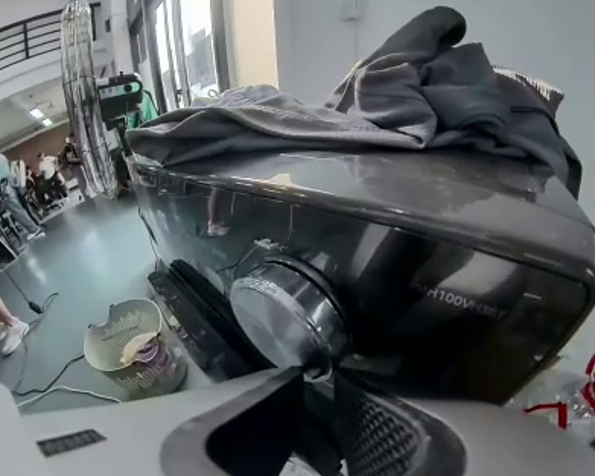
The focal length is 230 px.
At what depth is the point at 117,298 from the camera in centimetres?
130.1

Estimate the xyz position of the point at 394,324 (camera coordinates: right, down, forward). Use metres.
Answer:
(0.038, 0.035, 0.082)

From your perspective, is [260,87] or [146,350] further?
[146,350]

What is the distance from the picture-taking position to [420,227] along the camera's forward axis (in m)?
0.062

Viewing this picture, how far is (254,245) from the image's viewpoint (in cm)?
12.0

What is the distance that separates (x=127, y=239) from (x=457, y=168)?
8.072ft

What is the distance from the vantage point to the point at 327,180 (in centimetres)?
9.8

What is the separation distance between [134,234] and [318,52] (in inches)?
82.63

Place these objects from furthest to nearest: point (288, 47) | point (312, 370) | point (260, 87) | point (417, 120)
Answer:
point (288, 47) > point (260, 87) > point (417, 120) > point (312, 370)

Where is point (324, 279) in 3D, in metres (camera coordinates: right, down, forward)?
(0.011, 0.017, 0.095)

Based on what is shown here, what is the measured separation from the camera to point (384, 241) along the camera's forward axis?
0.072 meters

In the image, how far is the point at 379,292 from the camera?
0.268 feet

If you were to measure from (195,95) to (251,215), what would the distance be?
2460 millimetres

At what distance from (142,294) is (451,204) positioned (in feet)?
5.405

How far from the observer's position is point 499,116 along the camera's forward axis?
0.118 m

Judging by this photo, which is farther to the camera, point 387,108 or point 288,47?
point 288,47

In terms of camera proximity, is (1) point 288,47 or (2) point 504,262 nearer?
(2) point 504,262

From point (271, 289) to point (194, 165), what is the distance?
114 millimetres

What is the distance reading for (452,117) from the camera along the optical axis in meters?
0.133

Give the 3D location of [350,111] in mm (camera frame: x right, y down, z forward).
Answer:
(51, -128, 212)

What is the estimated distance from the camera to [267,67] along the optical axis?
4.302 feet

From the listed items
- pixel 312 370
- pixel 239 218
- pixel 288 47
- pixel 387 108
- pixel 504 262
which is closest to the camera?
pixel 504 262

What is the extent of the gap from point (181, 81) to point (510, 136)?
2724 mm
